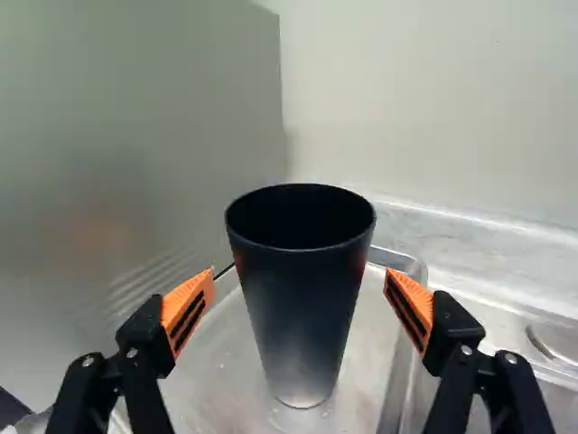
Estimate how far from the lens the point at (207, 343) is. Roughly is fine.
About 9 inches
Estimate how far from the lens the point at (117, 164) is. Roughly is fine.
About 6 inches
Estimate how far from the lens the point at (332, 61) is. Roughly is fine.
About 12 inches
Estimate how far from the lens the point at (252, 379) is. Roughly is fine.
About 8 inches
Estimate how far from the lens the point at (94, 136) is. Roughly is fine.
About 6 inches
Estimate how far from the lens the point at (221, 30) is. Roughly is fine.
About 8 inches
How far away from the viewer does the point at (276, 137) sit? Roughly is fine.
About 12 inches
